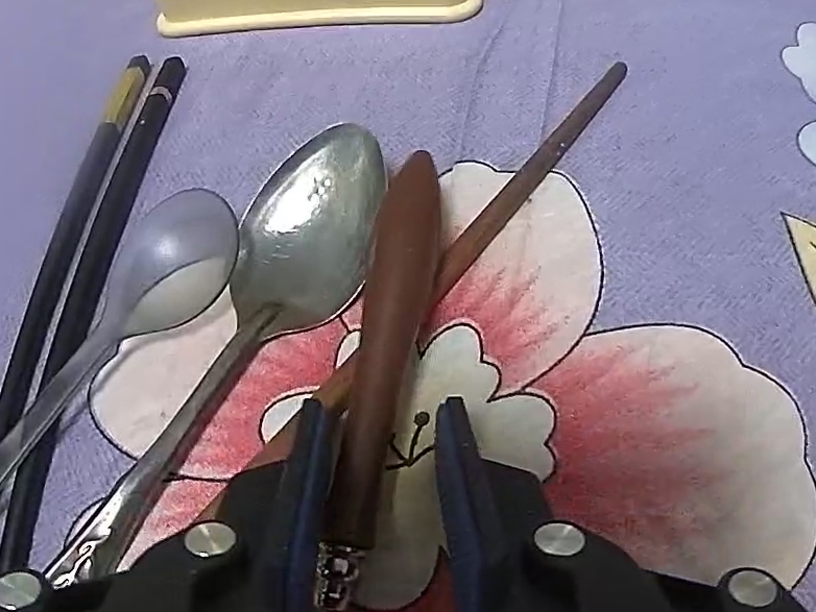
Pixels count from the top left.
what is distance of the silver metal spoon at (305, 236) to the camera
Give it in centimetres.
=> 14.6
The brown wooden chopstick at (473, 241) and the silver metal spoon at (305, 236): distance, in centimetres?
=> 4.1
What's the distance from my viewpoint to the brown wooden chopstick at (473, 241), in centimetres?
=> 15.7
